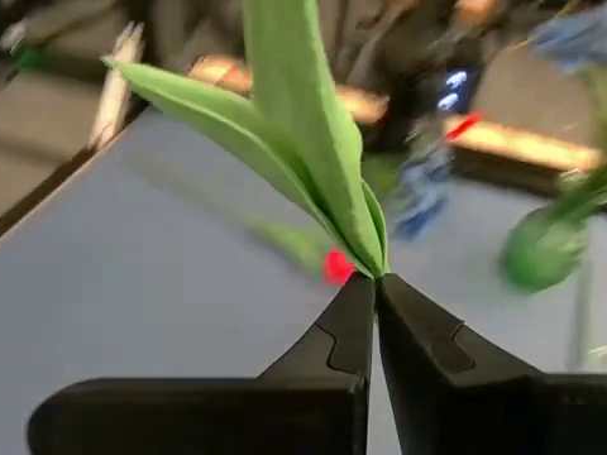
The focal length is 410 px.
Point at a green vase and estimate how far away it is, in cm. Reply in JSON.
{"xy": [545, 244], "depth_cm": 41.4}
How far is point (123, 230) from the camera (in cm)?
42.9
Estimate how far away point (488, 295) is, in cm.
44.3
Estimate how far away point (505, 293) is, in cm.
44.9
